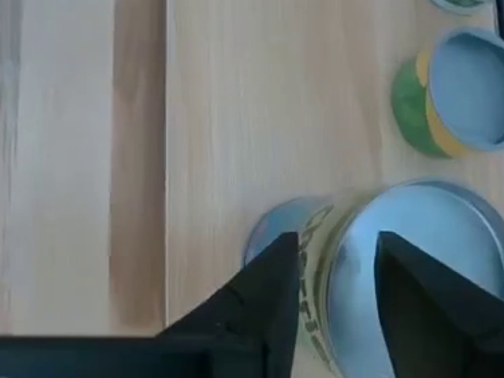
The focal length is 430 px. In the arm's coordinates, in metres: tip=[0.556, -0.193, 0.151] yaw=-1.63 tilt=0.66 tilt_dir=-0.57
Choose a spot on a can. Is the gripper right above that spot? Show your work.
Can: pixel (459, 86)
Where the gripper would land: (337, 251)
Offset right in the image ≈ 0.094 m
Offset up in the image ≈ 0.082 m
Image right, in the arm's axes = (cos(yaw), sin(yaw)) = (cos(-1.63), sin(-1.63)) = (-0.059, -0.998)
Image up, in the arm's axes = (-sin(yaw), cos(yaw)) = (0.998, -0.059)
Move = offset right × image right + offset up × image up = 0.094 × (-0.059, -0.998) + 0.082 × (0.998, -0.059) = (0.076, -0.099) m
Target = tip + move = (0.556, -0.193) + (0.076, -0.099) = (0.632, -0.292) m
Distance to move = √(0.076² + (-0.099)²) = 0.125 m
Lined up (within 0.02 m)? 0.125 ≥ 0.02, so no
